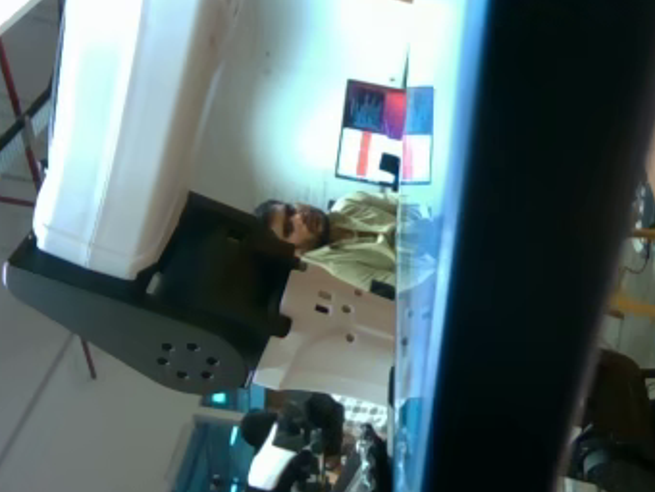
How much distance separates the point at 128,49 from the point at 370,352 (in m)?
0.200

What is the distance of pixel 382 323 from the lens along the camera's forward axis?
365mm

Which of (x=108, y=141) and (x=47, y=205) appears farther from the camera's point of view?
(x=47, y=205)

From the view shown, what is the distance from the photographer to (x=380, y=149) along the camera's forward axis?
324.2 centimetres

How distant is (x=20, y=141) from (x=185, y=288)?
3.544 meters

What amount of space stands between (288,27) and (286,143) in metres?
0.646

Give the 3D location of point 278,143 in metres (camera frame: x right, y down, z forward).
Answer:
(-0.271, -0.600, 3.772)

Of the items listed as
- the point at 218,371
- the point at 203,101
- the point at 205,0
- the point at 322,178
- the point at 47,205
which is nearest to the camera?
the point at 205,0

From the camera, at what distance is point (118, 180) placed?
0.937 feet

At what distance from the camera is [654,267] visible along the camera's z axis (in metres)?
2.326

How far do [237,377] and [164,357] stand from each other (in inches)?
1.56

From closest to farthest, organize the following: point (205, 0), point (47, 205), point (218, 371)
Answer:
point (205, 0), point (47, 205), point (218, 371)

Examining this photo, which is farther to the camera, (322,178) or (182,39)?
(322,178)

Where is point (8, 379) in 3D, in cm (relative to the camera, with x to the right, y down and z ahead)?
(-186.9, 79.4, 405.0)

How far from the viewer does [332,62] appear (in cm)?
356.7

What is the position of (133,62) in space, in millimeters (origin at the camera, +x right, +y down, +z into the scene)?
(-71, -69, 248)

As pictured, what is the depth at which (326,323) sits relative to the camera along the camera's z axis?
35.3cm

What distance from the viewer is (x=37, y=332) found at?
170.50 inches

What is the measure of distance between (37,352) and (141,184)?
14.172 ft

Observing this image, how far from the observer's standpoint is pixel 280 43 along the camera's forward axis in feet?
11.818

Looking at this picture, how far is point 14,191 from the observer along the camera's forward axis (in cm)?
387.7

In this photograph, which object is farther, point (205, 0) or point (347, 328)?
point (347, 328)

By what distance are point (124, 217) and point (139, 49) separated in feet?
0.273
